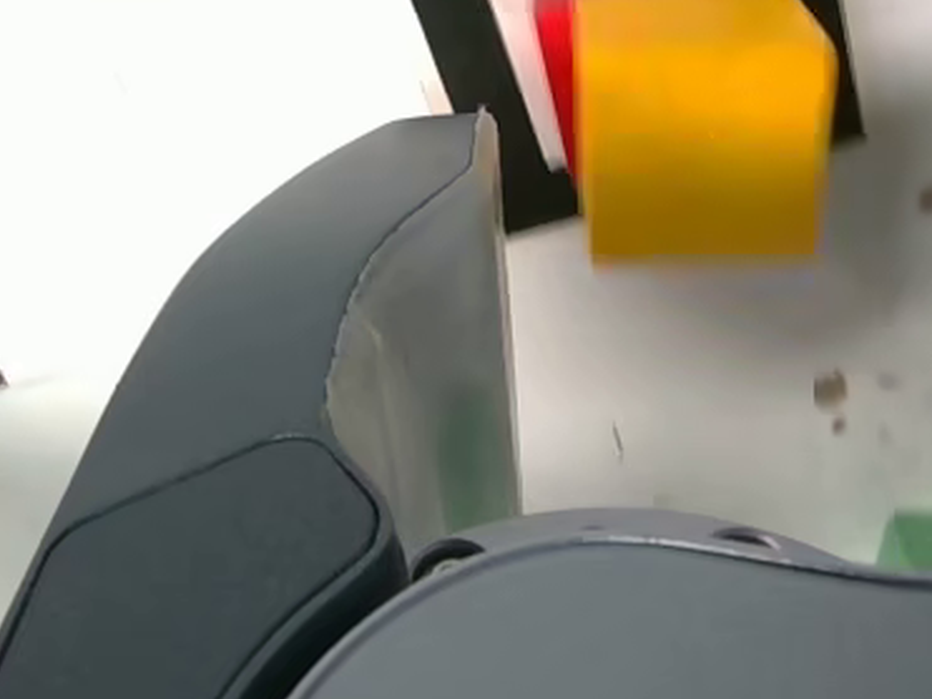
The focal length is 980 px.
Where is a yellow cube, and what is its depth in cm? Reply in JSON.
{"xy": [707, 76], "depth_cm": 16.1}
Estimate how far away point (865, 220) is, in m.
0.260
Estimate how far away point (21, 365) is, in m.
0.295
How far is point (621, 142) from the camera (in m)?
0.166
